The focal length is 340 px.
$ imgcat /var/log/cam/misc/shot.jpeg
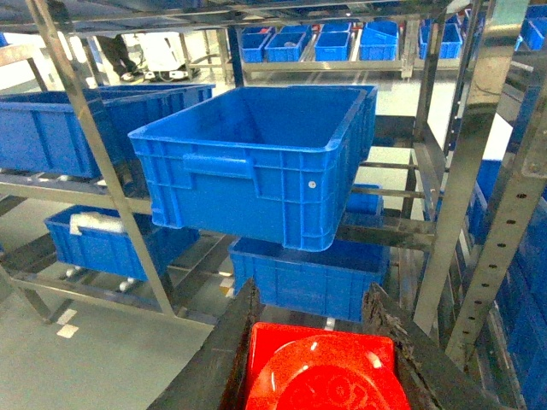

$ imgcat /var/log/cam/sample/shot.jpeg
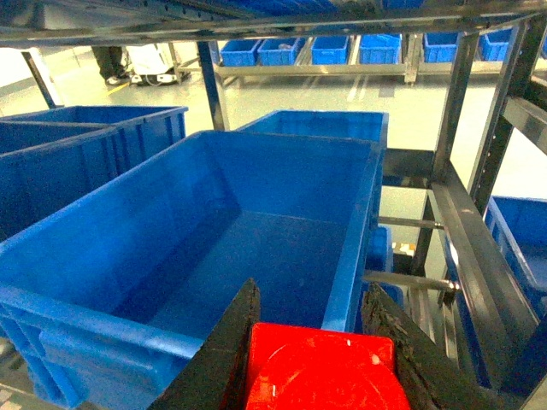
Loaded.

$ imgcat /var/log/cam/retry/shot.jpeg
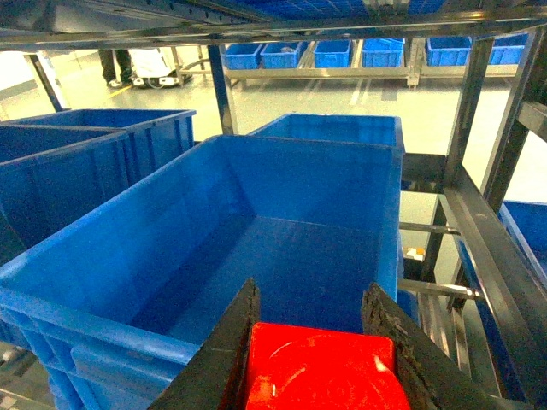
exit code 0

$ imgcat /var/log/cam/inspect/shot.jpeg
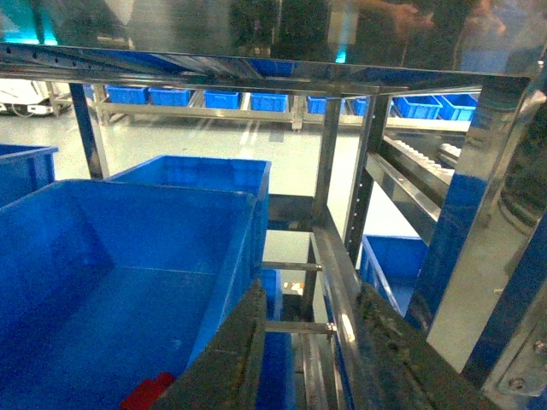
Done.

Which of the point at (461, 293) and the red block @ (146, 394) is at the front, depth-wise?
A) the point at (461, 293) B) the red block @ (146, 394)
A

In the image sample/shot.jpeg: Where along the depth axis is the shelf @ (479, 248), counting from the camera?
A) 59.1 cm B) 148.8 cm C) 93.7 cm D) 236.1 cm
A

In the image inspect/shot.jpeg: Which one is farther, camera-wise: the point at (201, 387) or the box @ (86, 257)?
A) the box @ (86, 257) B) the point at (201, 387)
A

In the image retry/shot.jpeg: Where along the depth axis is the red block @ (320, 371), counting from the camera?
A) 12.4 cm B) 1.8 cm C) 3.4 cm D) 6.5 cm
D

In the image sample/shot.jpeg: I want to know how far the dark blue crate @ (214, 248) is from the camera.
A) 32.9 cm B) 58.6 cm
B

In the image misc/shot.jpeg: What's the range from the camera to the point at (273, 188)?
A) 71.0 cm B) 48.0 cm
B

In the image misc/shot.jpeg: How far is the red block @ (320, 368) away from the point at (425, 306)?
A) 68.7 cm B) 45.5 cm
A

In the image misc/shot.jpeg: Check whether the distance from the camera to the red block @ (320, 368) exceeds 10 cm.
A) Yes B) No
B

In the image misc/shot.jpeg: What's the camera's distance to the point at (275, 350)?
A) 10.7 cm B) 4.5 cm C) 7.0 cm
C

